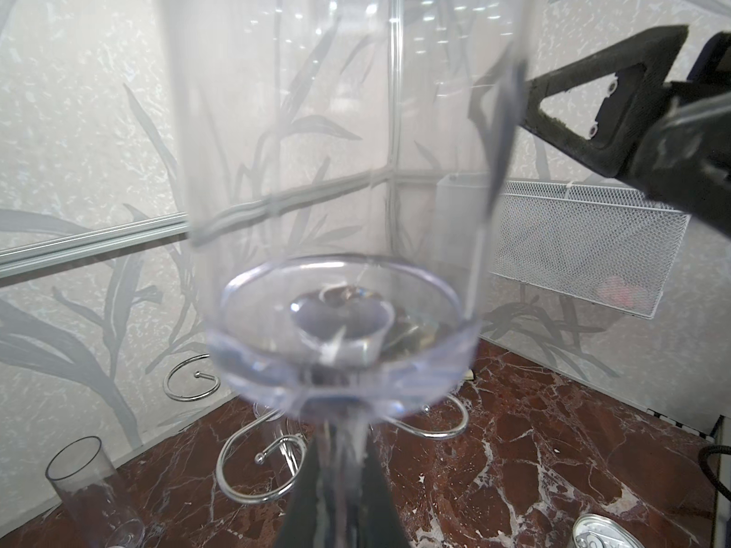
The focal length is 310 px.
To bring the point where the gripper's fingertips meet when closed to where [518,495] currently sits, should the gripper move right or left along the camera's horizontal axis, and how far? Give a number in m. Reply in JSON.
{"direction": "right", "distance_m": 0.244}

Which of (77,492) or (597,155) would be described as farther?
(77,492)

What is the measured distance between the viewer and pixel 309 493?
0.220ft

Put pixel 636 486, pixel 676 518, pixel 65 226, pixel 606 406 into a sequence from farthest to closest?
pixel 606 406 > pixel 636 486 > pixel 676 518 > pixel 65 226

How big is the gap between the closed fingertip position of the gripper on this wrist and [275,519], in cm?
49.7

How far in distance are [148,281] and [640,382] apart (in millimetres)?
1011

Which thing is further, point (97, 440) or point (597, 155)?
point (97, 440)

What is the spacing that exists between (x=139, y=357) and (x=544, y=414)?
794 millimetres

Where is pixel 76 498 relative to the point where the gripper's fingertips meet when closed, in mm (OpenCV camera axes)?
(-283, 161, 194)

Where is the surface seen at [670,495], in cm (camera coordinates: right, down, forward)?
(45.6, 31.1, 49.6)

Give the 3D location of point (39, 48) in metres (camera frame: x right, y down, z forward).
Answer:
(-0.440, -0.285, 0.381)

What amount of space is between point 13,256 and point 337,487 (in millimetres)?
579

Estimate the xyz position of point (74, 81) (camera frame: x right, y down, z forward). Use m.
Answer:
(-0.421, -0.260, 0.412)

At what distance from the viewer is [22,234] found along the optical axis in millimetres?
410

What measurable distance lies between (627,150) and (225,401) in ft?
2.521

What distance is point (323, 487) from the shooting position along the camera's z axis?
0.071 metres

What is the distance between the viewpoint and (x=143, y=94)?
0.473 meters

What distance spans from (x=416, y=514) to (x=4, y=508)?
0.677 metres

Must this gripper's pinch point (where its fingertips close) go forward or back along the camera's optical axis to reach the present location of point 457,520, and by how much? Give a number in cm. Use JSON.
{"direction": "forward", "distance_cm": 37.3}

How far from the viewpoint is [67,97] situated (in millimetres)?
411

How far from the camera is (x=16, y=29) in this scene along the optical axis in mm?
363

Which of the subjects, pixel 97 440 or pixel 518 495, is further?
pixel 518 495

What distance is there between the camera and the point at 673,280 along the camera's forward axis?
1.993 ft

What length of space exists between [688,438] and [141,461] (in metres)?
0.985

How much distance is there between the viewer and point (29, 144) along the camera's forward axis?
395 mm

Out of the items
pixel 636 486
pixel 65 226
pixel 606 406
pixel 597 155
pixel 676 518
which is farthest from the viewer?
pixel 606 406

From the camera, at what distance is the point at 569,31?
60.1 centimetres
